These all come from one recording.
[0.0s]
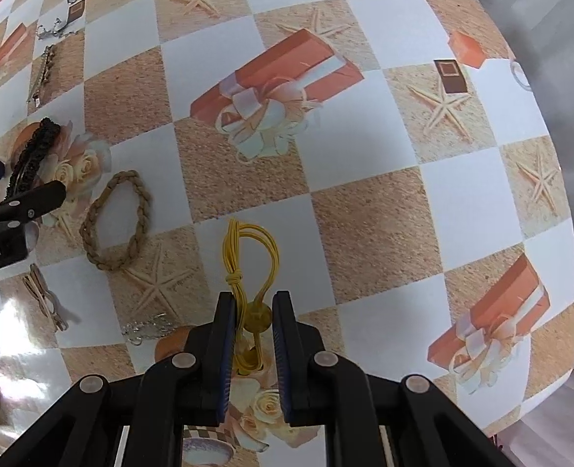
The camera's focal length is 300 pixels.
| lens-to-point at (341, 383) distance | 6.7 cm |
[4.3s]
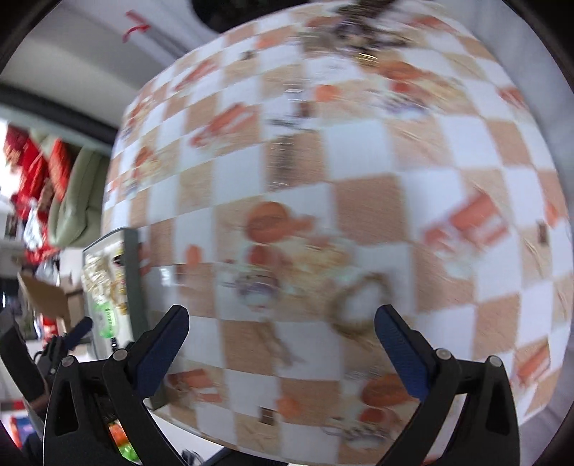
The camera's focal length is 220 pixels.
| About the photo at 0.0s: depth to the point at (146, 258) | 16.5 cm |
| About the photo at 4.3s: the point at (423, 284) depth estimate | 16.0 cm |
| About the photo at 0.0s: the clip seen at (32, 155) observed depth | 16.0 cm |
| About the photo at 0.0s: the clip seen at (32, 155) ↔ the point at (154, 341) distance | 16.4 cm |
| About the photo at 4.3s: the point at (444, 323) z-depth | 14.8 cm |
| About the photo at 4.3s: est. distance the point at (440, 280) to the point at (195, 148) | 32.8 cm |
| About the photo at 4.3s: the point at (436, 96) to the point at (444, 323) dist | 24.0 cm |
